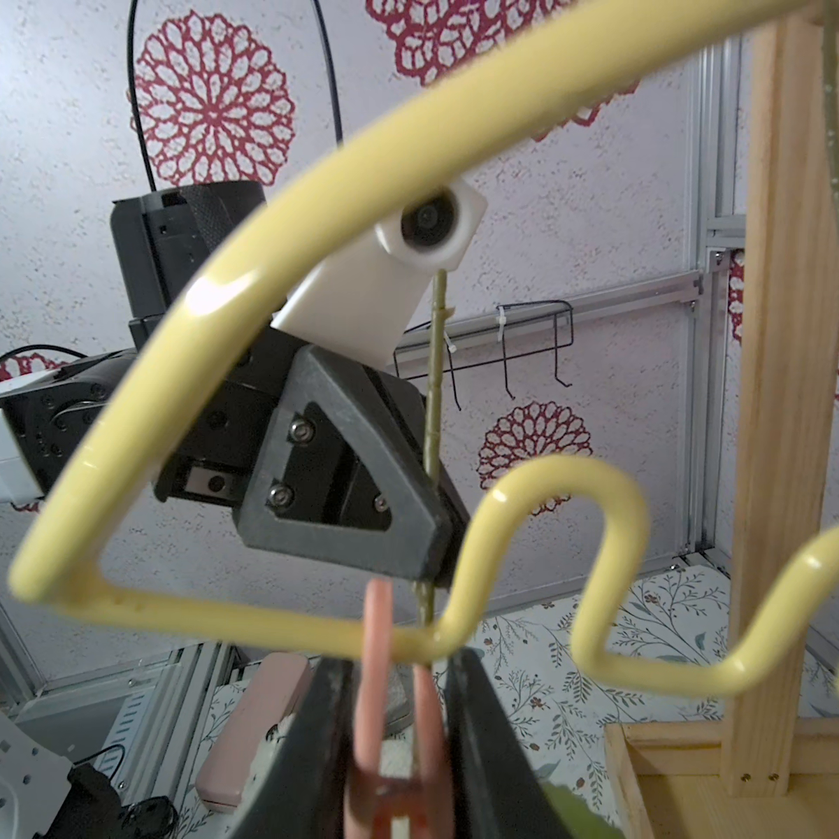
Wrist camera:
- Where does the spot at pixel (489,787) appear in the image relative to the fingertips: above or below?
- below
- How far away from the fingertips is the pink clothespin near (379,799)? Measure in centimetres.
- 2.4 cm
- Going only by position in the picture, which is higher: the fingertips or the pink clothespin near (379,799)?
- the fingertips
